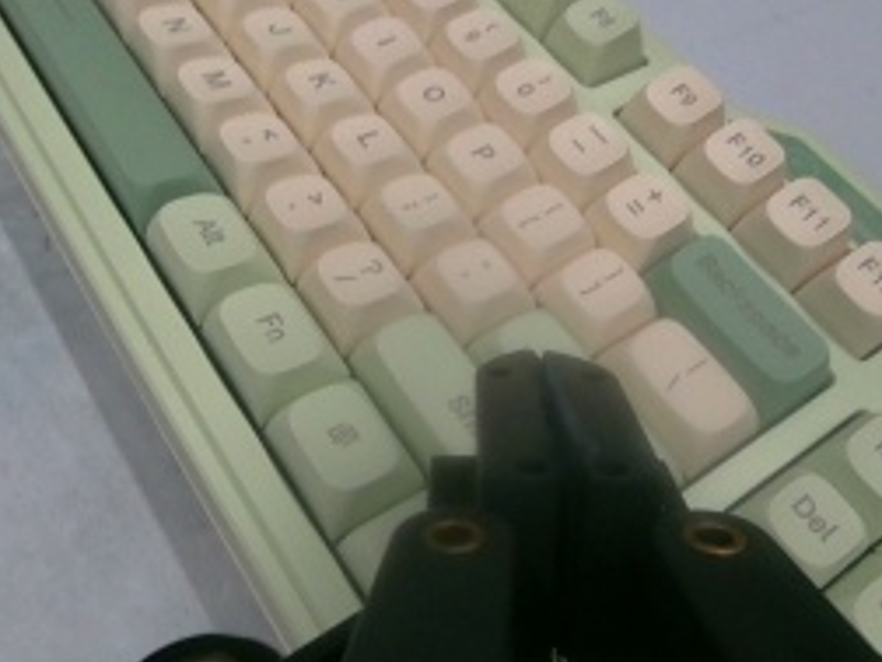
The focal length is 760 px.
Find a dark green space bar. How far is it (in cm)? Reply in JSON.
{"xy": [148, 159], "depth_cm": 14.2}
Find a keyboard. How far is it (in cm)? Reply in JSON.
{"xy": [383, 176], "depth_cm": 14.9}
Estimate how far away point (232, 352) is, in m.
0.127
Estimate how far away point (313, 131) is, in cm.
15.4
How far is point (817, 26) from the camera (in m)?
0.261
